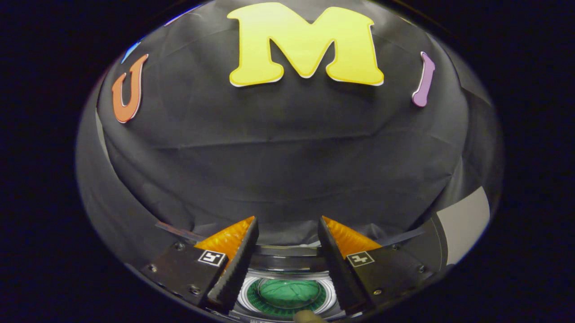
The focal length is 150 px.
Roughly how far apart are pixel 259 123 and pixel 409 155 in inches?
23.15

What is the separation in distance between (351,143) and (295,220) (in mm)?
508

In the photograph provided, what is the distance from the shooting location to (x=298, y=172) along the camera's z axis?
1.539 feet

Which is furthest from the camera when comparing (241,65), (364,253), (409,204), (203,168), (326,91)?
(409,204)

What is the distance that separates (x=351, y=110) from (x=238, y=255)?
402 millimetres

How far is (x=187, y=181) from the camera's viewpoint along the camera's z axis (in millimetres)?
466

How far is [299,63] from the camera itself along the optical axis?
244 millimetres

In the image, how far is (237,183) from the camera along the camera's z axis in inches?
19.30

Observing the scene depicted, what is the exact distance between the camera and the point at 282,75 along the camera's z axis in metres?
0.265

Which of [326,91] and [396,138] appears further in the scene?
[396,138]

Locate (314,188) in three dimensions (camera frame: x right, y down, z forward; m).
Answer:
(0.084, 0.111, 0.531)

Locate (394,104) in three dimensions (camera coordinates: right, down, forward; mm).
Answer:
(311, -204, 319)

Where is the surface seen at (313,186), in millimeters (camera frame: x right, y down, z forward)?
(79, 99, 521)

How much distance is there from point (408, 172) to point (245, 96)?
2.377 feet

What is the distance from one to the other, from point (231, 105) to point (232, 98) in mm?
21

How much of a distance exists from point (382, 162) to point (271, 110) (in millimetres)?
439

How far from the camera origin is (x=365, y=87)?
29.1cm

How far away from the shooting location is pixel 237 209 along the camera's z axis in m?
0.602

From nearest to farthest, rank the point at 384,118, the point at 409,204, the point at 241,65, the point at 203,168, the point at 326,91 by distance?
the point at 241,65 → the point at 326,91 → the point at 384,118 → the point at 203,168 → the point at 409,204

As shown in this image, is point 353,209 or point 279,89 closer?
point 279,89

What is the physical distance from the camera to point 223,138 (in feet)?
1.190

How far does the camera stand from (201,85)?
25.0cm

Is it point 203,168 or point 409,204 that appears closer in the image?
point 203,168
